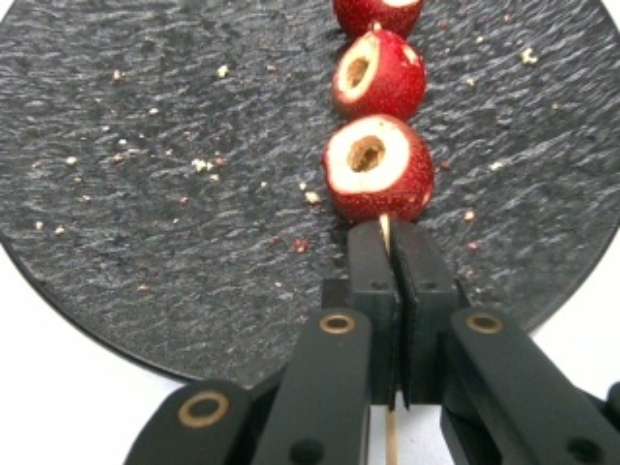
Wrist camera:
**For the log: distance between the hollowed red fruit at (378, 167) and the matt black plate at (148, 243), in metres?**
My estimate is 0.069 m.

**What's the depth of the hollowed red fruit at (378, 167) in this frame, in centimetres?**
That's 9.5 cm.

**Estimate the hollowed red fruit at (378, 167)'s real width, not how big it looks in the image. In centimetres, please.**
2.5 cm wide.

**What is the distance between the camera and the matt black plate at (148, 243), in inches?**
It's 4.6 in away.

